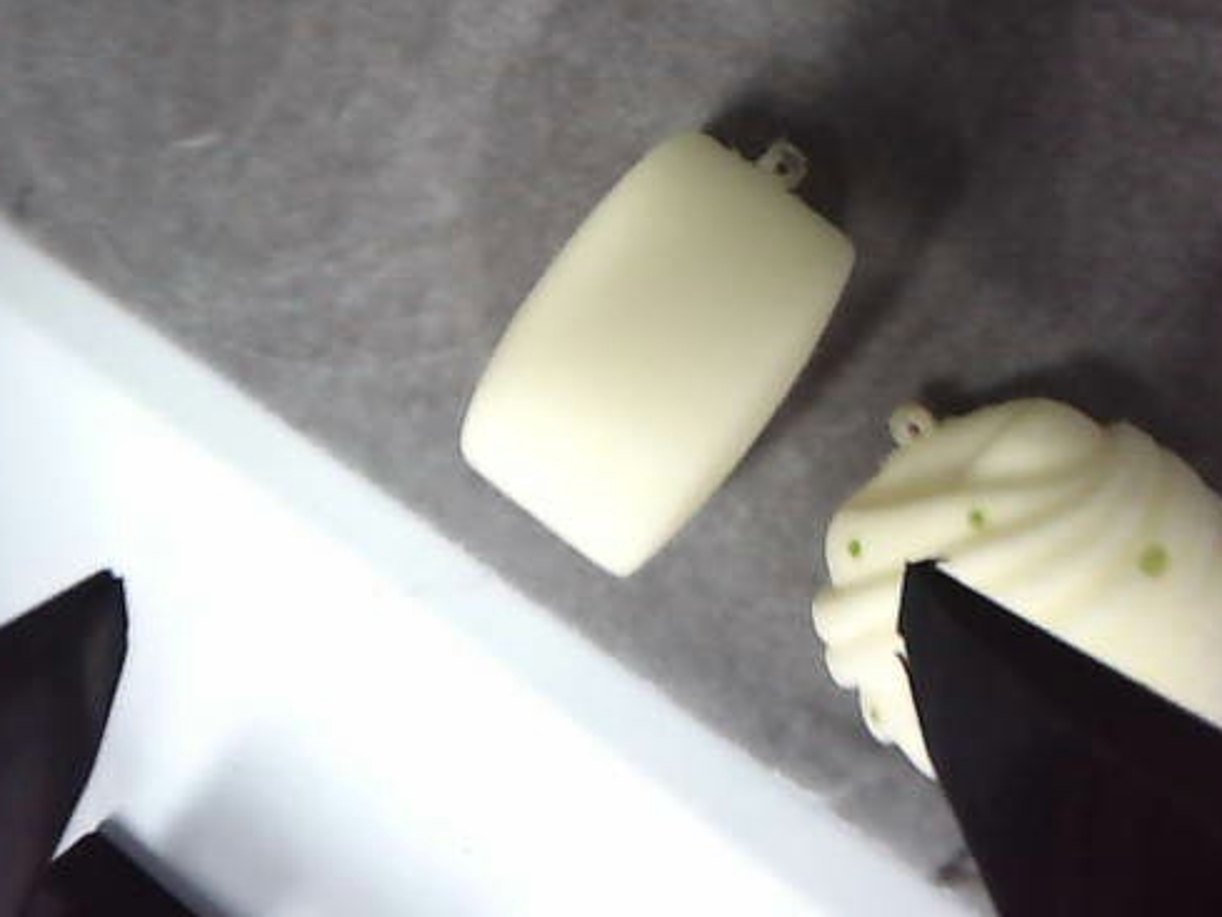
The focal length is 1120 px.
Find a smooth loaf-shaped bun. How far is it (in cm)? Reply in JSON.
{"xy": [668, 331], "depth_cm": 14.9}
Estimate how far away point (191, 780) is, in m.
0.268
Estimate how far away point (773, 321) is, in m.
0.148
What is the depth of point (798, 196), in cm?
17.3
